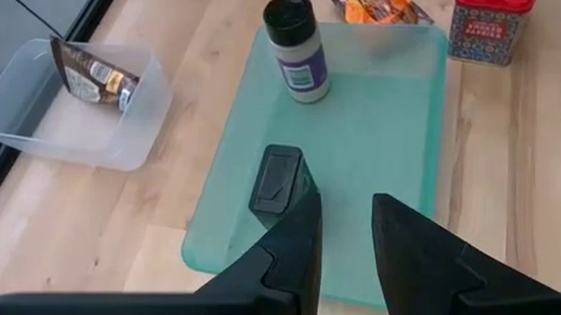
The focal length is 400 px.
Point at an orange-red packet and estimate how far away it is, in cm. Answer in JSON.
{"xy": [370, 0], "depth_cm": 46.2}
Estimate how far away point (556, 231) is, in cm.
32.8
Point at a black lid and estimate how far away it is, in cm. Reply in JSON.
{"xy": [291, 20], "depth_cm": 33.9}
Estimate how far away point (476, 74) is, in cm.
41.2
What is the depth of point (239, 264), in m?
0.067
